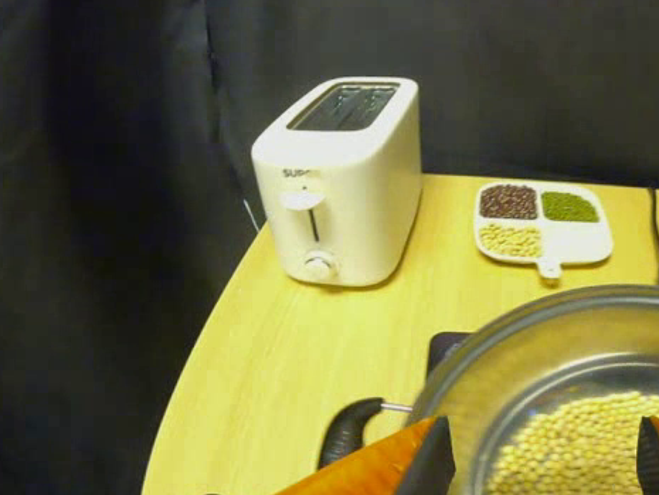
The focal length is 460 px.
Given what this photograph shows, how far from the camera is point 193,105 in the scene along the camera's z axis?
2.086ft

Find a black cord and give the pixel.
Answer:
[658,238]

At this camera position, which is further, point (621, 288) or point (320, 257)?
point (320, 257)

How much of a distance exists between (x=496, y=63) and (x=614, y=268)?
0.309 metres

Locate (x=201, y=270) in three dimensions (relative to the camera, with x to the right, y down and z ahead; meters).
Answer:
(-0.231, 0.044, 0.780)

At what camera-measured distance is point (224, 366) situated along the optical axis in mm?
418

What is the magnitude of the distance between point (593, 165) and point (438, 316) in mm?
329

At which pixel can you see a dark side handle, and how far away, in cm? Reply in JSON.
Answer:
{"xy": [346, 421], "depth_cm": 33.2}

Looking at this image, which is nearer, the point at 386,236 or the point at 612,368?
the point at 612,368

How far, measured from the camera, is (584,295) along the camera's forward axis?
24.0 centimetres

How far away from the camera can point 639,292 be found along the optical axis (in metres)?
0.229

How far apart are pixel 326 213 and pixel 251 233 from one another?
0.434 meters

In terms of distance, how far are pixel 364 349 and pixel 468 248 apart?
0.570 feet

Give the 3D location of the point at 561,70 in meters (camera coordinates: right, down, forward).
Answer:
(0.254, -0.242, 0.443)

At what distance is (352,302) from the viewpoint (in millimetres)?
448

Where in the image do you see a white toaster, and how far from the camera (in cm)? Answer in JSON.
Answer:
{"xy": [338, 179], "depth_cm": 38.3}

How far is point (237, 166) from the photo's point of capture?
725 mm

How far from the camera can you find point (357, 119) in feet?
1.437

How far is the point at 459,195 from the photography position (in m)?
0.552

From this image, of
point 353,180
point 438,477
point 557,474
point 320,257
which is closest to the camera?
point 438,477
